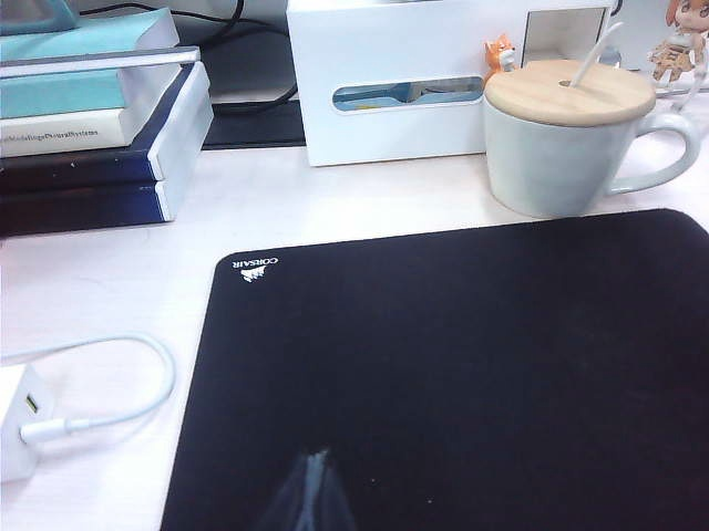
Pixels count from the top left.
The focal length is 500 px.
Gripper-frame vertical error to the wooden lid? Estimate: 0.5 cm up.
can u tell if the wooden lid is left or right of gripper My answer: right.
Would the hand remain short of the wooden lid following a 17 cm forward move along its axis? Yes
